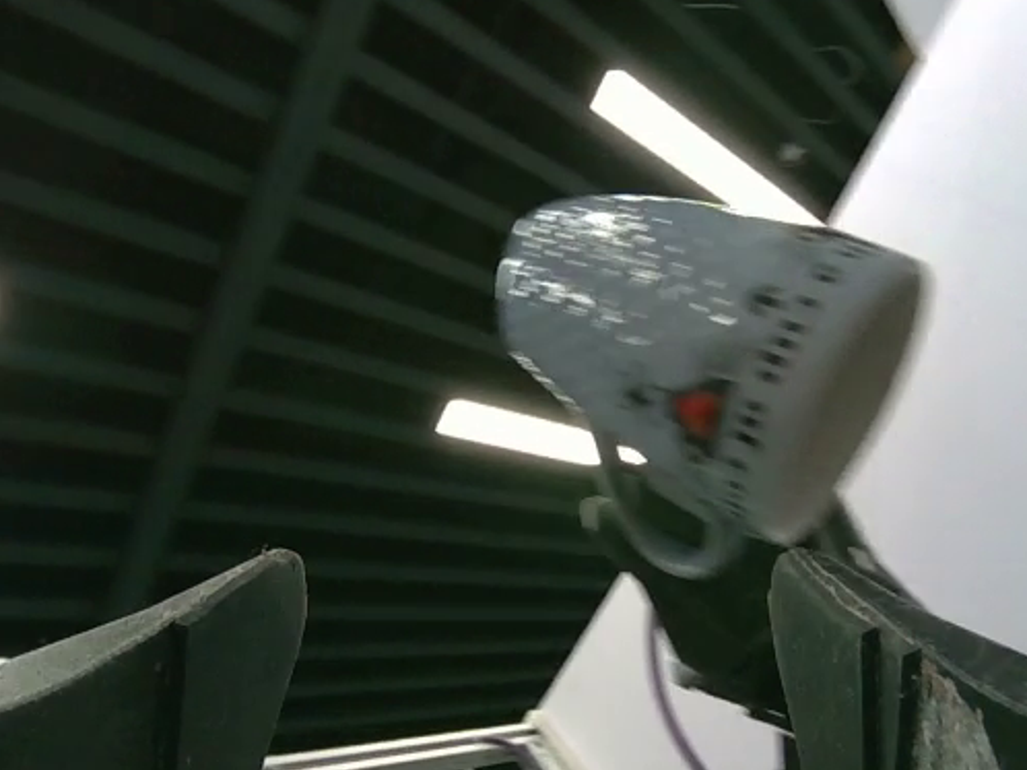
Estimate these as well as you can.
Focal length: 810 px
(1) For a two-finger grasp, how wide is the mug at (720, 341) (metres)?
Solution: 0.093 metres.
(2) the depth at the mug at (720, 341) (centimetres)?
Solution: 16.2 centimetres.
